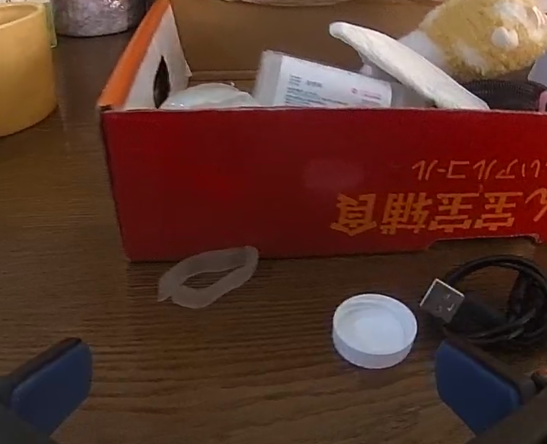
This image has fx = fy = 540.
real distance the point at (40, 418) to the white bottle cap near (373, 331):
11.7 cm.
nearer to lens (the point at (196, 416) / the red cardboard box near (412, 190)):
The point at (196, 416).
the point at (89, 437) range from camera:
15.5 cm.
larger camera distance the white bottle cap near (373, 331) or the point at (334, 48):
The point at (334, 48).
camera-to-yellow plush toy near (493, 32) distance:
26.2 cm.
